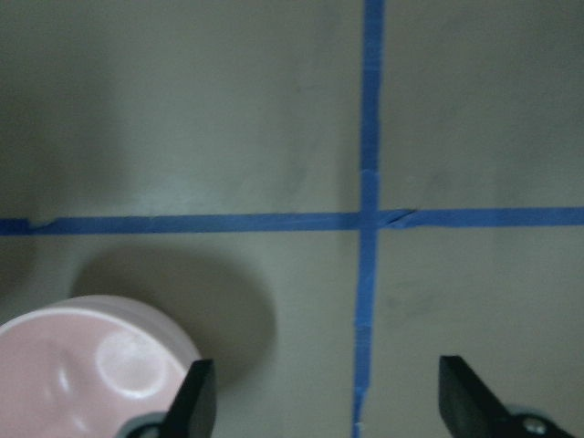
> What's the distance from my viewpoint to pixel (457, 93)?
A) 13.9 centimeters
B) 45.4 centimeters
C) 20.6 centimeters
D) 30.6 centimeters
C) 20.6 centimeters
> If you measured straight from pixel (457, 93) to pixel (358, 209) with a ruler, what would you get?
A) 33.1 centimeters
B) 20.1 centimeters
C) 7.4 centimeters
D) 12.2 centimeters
C) 7.4 centimeters
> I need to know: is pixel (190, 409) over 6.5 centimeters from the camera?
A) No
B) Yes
B) Yes
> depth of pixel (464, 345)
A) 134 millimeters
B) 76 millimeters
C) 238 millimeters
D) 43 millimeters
C) 238 millimeters
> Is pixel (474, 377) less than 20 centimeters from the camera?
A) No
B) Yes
B) Yes
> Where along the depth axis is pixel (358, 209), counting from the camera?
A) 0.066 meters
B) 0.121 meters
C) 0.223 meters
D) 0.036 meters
C) 0.223 meters
